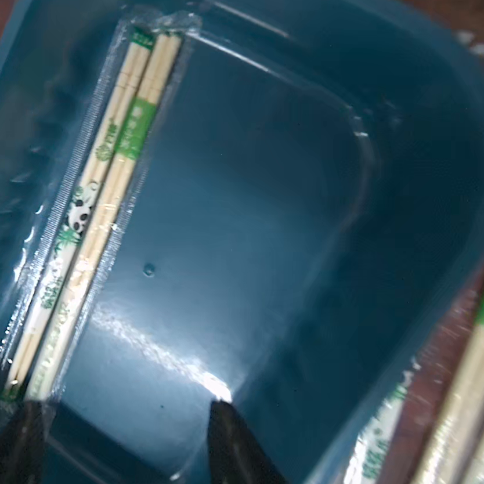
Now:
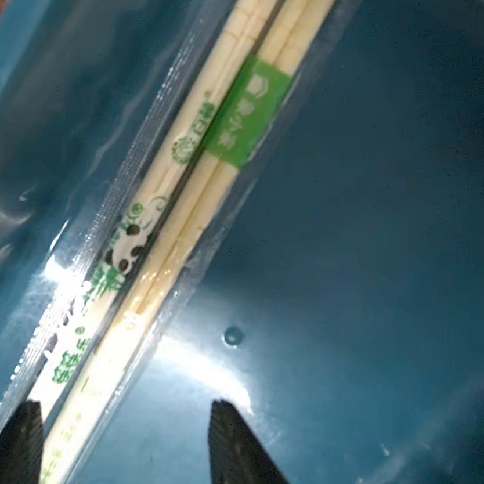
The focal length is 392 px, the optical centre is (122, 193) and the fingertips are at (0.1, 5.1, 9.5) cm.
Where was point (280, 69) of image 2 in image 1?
[149, 102]
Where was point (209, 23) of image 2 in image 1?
[109, 81]
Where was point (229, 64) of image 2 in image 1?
[122, 102]
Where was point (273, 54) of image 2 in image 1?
[144, 93]
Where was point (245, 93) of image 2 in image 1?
[131, 117]
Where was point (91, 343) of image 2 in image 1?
[63, 279]
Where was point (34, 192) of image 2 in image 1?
[19, 187]
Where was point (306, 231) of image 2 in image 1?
[183, 194]
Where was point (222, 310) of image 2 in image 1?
[140, 251]
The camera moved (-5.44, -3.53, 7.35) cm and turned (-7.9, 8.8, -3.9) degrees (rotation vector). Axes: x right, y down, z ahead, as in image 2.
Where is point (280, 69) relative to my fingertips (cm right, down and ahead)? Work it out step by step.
Match in image 1: (149, 102)
Lens distortion: small
Without the rotation = (149, 102) rotated by (7.9, -8.8, 3.9) degrees = (97, 43)
Shift in x = 97 - 280 = -183 px
Pixels from centre = 97 - 122 = -25 px
Depth = (focal length * move right - pixels from centre * move ahead) / shift = (392 * (-5.44) - (-25) * 7.35) / (-183) = (-2132.48 - (-183.75)) / (-183) = -1948.73 / (-183) = 10.6 cm
Right of the camera ≈ 4.3 cm
Down from the camera ≈ -3.1 cm
Offset = (right, down, depth) - fingertips = (4.3, -3.1, 10.6) - (0.1, 5.1, 9.5) = (4.2, -8.2, 1.1) cm
Between the fingers? no
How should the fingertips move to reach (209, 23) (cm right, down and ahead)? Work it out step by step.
Match in image 1: (109, 81)
Lens distortion: small
Without the rotation = (109, 81) rotated by (7.9, -8.8, 3.9) degrees = (56, 14)
Shift in x = 56 - 209 = -153 px
Pixels from centre = 56 - 122 = -66 px
Depth = (focal length * move right - pixels from centre * move ahead) / shift = (392 * (-5.44) - (-66) * 7.35) / (-153) = (-2132.48 - (-485.1)) / (-153) = -1647.38 / (-153) = 10.8 cm
Right of the camera ≈ 2.4 cm
Down from the camera ≈ -4.3 cm
Offset = (right, down, depth) - fingertips = (2.4, -4.3, 10.8) - (0.1, 5.1, 9.5) = (2.3, -9.4, 1.3) cm
Between the fingers? no
